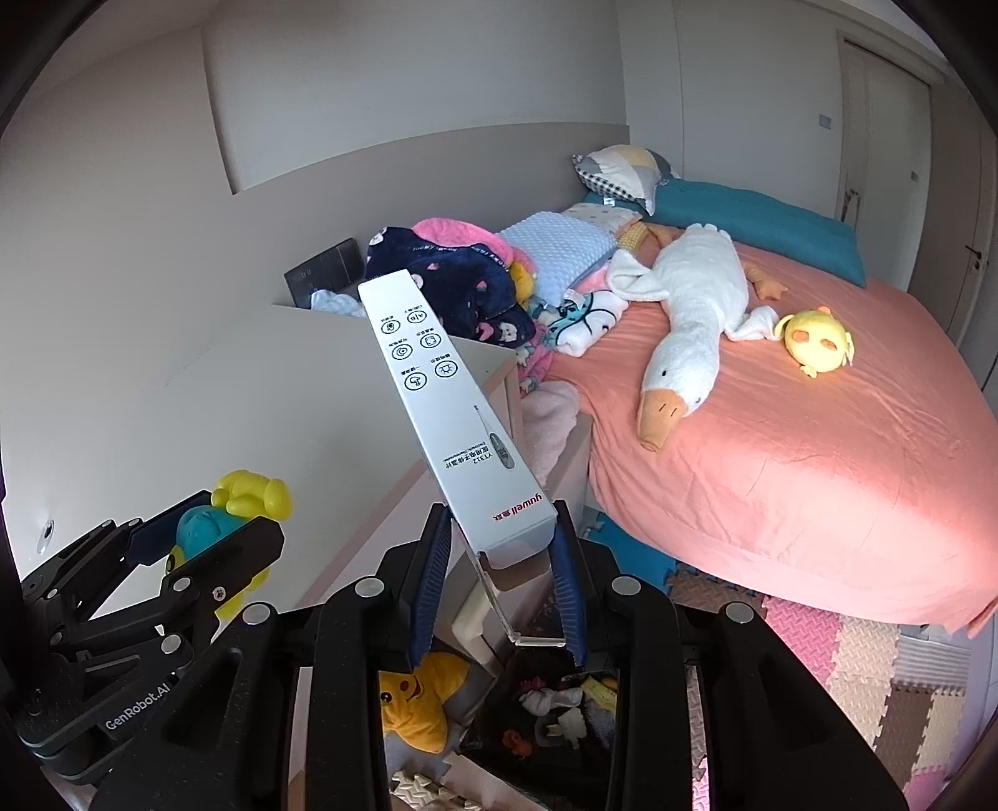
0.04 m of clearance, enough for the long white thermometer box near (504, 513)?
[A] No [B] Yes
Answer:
[B] Yes
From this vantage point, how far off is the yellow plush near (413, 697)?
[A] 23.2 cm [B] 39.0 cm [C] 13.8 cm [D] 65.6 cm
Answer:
[D] 65.6 cm
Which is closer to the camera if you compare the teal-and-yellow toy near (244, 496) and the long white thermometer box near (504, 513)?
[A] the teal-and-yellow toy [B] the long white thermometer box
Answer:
[B] the long white thermometer box
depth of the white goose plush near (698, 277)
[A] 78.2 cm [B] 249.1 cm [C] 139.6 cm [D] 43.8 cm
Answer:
[A] 78.2 cm
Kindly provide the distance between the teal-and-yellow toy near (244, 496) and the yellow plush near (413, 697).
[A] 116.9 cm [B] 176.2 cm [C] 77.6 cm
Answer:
[C] 77.6 cm
